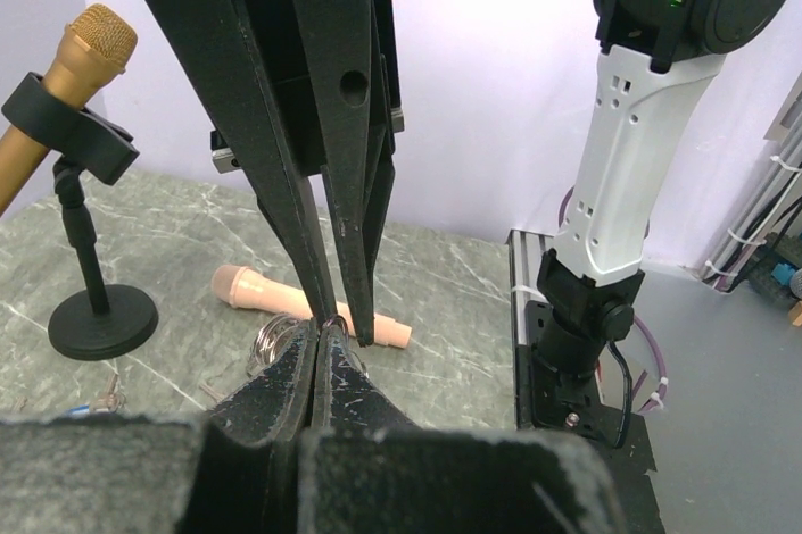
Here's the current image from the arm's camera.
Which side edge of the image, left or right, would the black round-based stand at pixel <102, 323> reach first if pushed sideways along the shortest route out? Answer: left
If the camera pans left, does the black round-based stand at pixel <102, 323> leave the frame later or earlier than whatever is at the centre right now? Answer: later
